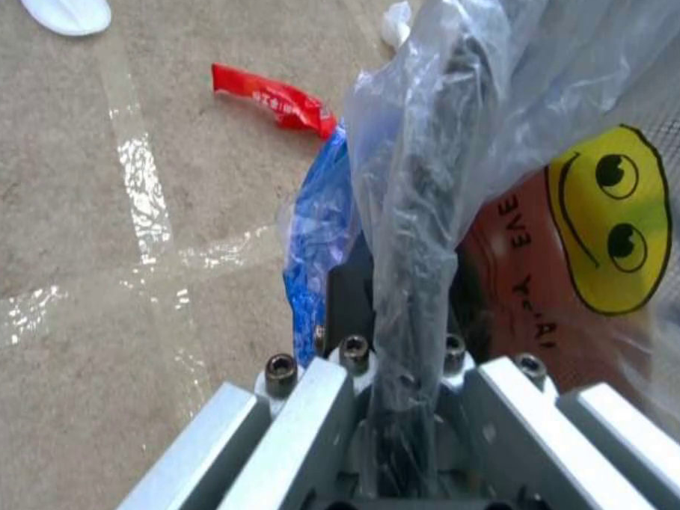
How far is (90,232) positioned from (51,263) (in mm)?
48

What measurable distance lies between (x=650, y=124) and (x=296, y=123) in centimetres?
52.1

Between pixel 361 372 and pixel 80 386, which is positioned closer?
pixel 361 372

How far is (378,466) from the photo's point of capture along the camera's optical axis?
97mm

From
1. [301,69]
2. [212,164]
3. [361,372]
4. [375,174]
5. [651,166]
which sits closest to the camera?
[361,372]

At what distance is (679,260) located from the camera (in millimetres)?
168

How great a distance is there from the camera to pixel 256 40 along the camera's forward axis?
2.366 feet

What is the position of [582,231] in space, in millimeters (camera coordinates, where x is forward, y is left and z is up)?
(176, -118, 9)

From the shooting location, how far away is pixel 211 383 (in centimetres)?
42.6

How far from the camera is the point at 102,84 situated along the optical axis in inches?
21.78

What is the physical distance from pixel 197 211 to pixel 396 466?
1.580 feet

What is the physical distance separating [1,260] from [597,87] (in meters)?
0.545

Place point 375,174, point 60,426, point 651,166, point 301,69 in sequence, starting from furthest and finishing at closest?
point 301,69, point 60,426, point 651,166, point 375,174

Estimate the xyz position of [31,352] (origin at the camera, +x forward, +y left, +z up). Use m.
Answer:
(0.379, 0.319, -0.076)

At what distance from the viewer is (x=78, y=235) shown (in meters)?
0.448

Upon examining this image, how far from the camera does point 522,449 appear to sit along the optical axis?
7.4 cm

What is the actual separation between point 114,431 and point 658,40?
461 millimetres

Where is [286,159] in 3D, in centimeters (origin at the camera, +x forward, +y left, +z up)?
(61.7, 8.8, 12.0)

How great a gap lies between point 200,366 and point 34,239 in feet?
0.732

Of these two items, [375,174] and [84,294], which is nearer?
[375,174]

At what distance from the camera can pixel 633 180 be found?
16.5cm

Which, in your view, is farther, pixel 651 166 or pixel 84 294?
pixel 84 294

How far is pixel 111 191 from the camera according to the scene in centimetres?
48.7
